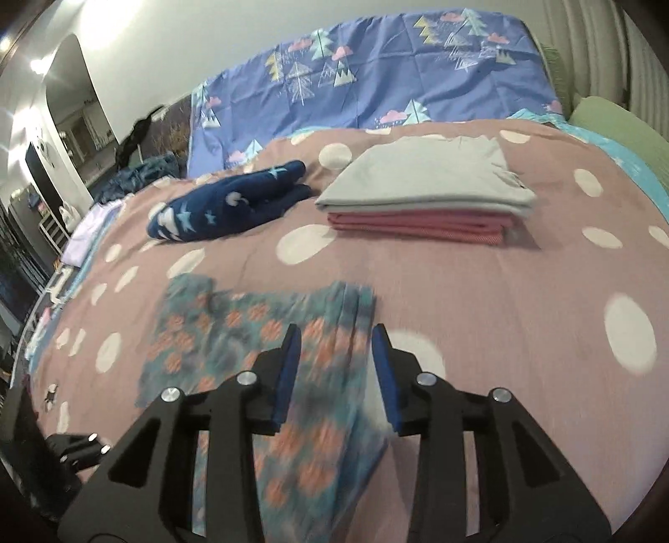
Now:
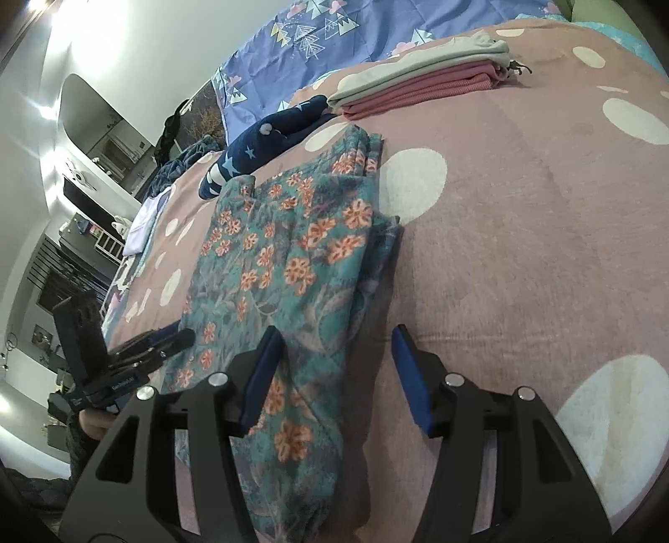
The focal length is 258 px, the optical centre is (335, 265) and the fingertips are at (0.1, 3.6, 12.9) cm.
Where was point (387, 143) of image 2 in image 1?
[381, 305]
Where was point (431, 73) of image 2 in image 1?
[442, 209]
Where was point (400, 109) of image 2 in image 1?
[398, 244]
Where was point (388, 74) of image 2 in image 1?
[393, 196]
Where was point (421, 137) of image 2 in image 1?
[422, 316]
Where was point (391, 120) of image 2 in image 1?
[386, 263]
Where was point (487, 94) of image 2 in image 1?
[498, 257]
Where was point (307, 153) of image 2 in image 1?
[278, 263]
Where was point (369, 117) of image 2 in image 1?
[359, 240]
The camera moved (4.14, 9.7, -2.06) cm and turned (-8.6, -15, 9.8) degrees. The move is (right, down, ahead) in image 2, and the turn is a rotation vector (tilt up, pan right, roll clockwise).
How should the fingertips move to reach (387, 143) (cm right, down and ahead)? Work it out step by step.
In image 1: (381, 305)
Lens distortion: too large to triangulate
Depth by eye: about 19.9 cm
Right of the camera: about 4.5 cm
Down from the camera: about -10.4 cm
Offset = (right, down, depth) - fingertips = (4.5, -10.4, 19.9) - (0.1, 3.6, 12.9) = (4.4, -14.0, 7.0) cm
Between the fingers? no
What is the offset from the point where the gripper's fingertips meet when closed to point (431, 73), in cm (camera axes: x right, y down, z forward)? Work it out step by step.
In image 1: (442, 209)
Lens distortion: too large to triangulate
Depth by eye: about 19.8 cm
Right of the camera: about 10.0 cm
Down from the camera: about -20.0 cm
Offset = (right, down, depth) - fingertips = (10.0, -20.0, 19.8) - (0.1, 3.6, 12.9) = (9.9, -23.6, 6.9) cm
Between the fingers? no
